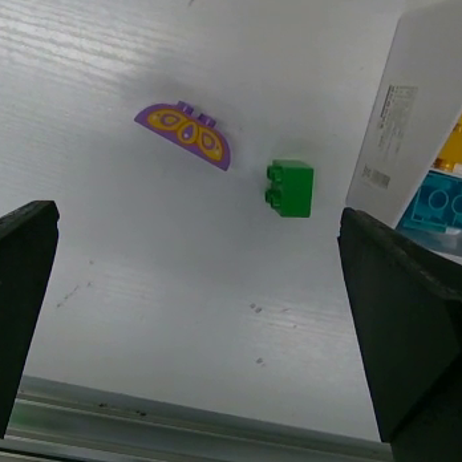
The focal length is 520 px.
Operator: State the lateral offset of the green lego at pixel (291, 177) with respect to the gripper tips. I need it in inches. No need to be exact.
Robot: 2 in to the right
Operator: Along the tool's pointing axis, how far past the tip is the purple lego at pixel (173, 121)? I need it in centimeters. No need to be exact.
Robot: 13 cm
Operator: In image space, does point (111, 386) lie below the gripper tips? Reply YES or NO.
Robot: YES
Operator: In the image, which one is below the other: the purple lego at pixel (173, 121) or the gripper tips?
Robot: the gripper tips
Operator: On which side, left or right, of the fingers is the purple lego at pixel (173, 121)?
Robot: left
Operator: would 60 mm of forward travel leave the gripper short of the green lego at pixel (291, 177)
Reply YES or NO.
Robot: YES
